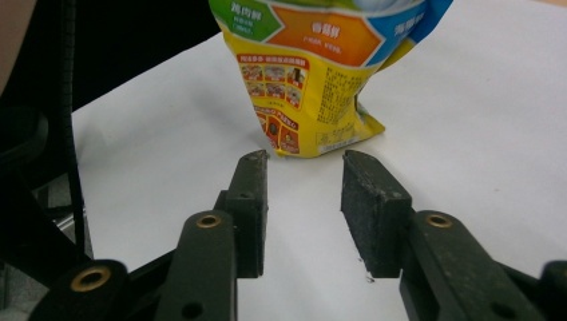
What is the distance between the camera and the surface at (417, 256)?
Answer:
6.5 centimetres
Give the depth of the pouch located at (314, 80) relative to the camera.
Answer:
18.5 centimetres
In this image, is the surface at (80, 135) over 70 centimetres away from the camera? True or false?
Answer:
false
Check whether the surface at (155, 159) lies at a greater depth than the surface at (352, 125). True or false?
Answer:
true
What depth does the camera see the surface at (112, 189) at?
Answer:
29.0 centimetres
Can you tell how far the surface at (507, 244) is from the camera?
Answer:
17.9 centimetres
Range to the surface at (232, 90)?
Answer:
34.0 centimetres
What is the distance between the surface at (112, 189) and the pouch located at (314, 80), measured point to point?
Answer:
23.2 centimetres
